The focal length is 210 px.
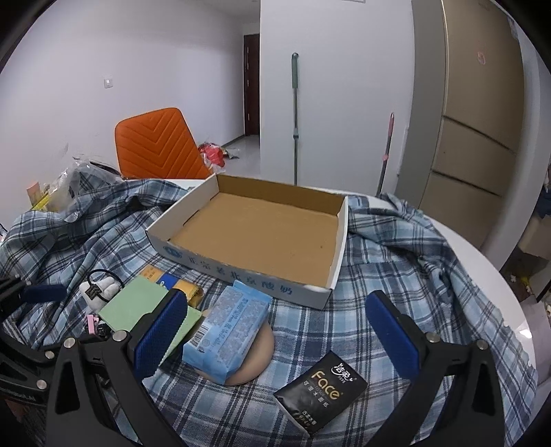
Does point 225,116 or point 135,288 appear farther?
point 225,116

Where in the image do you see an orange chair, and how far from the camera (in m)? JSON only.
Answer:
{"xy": [158, 144], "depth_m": 0.785}

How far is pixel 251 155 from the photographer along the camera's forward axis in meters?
2.96

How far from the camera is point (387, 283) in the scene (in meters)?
0.23

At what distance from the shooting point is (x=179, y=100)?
1.99 m

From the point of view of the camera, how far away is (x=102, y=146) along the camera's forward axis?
1222 millimetres

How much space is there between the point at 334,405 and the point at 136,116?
1052 mm

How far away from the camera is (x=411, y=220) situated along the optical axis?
0.878 ft

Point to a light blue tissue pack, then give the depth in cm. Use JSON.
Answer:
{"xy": [227, 330], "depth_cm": 14.7}

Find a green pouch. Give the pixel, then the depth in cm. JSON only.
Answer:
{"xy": [138, 305], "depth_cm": 16.3}

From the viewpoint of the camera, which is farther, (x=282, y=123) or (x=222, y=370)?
(x=282, y=123)

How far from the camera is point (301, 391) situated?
4.89 inches

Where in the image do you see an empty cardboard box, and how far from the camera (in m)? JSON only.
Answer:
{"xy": [261, 241], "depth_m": 0.293}

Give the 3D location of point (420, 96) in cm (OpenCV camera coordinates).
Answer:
(77.0, -70.7, 74.6)

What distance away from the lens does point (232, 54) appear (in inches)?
104.29

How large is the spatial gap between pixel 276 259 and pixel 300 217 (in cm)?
9.6

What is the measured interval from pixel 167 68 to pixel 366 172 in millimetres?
2289

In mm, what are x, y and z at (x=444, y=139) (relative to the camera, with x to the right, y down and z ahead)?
(694, -371, 597)

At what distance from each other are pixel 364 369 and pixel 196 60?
3.16 m

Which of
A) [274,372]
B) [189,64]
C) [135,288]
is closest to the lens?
[274,372]

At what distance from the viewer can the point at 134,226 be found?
0.31 metres
